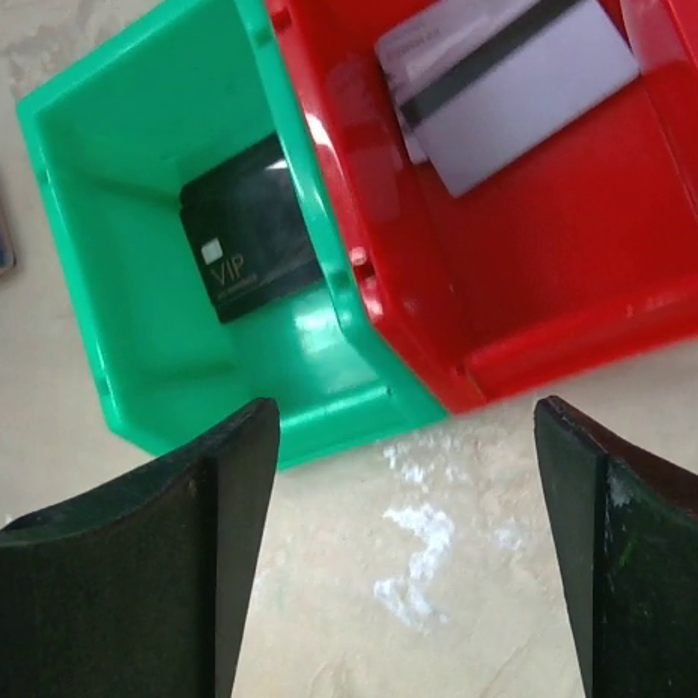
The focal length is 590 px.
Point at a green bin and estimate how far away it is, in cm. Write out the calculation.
Pixel: (145, 112)
Endpoints: (110, 40), (296, 464)
Span in the image = √((296 − 110)² + (464 − 40)²) = 463 px
True span ≈ 18.2 cm
Distance from the camera = focal length × true span / span in the image = 590 × 18.2 / 463 = 23.2 cm
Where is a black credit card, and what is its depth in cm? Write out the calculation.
Pixel: (242, 247)
Endpoints: (223, 163), (274, 300)
Span in the image = √((274 − 223)² + (300 − 163)²) = 146 px
True span ≈ 7.3 cm
Distance from the camera = focal length × true span / span in the image = 590 × 7.3 / 146 = 29.5 cm
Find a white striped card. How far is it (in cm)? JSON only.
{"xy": [506, 74], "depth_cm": 23.8}
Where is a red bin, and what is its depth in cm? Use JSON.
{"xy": [596, 247], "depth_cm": 23.4}
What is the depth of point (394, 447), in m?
0.273
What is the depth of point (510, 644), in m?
0.258
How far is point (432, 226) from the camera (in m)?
0.254
